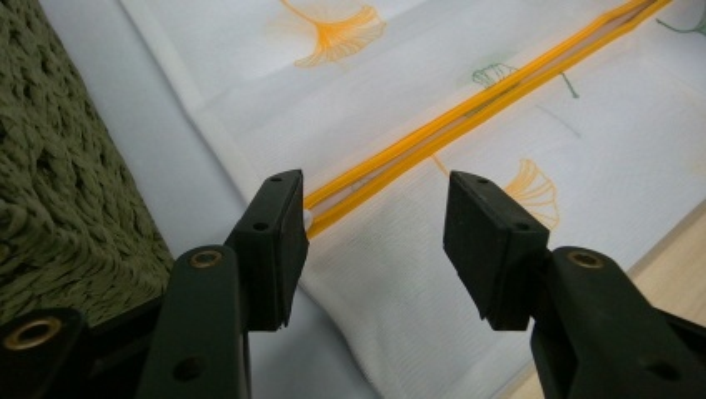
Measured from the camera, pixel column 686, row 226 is 16.3 centimeters away.
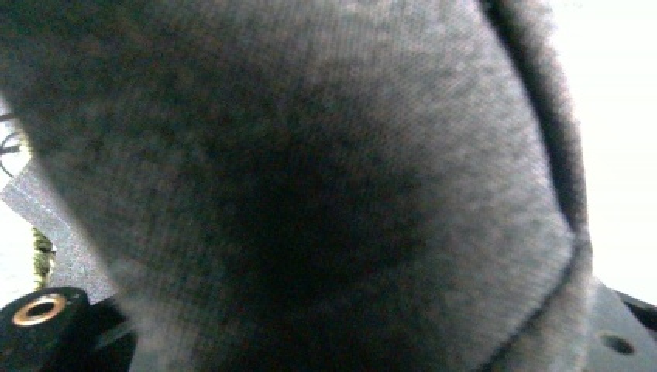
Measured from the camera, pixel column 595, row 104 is 36.4 centimeters away.
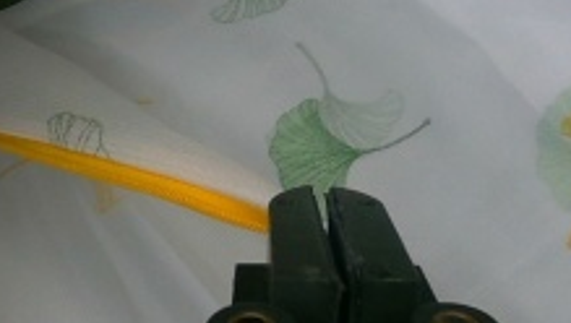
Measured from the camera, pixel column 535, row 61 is 23.0 centimeters away.
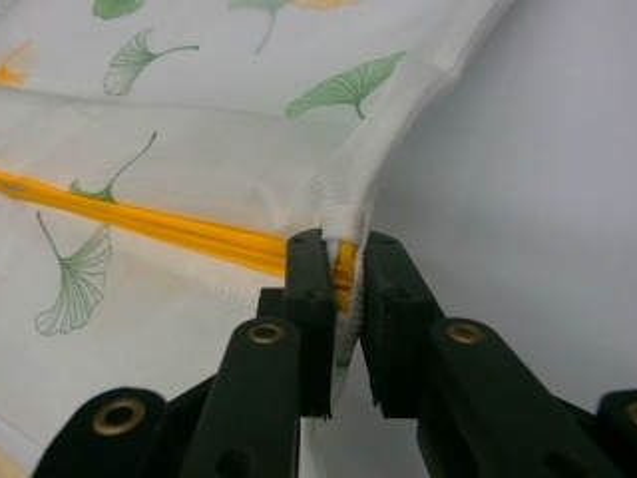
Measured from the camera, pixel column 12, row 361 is 18.4 centimeters away.
